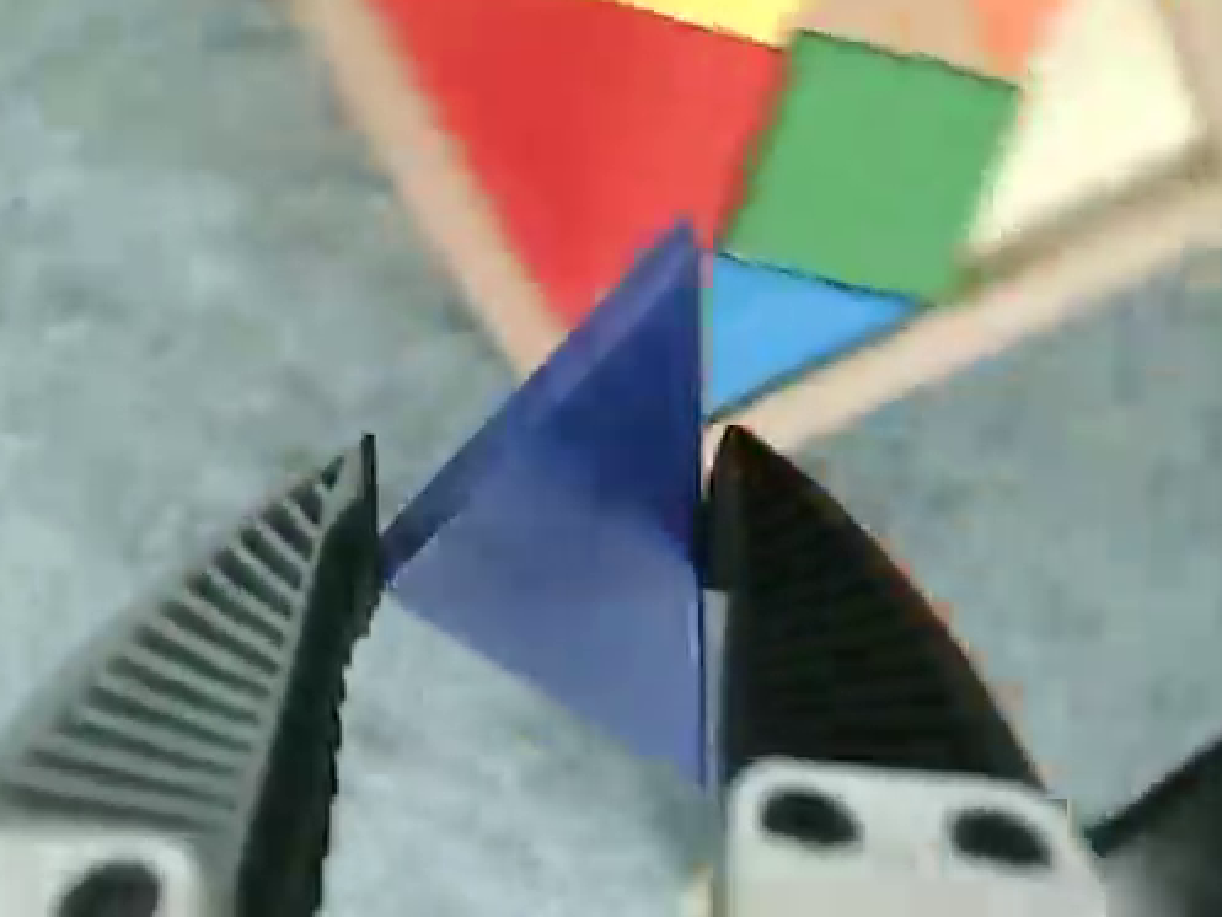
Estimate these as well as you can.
> Suppose the camera faces due south. Is the red triangle at (606, 119) on the west or east side of the green square at (879, 143)?
East
> Seen from the camera, in which direction would pushing the green square at (879, 143) sideways never bring it nearer to the red triangle at (606, 119): left or right?
Right
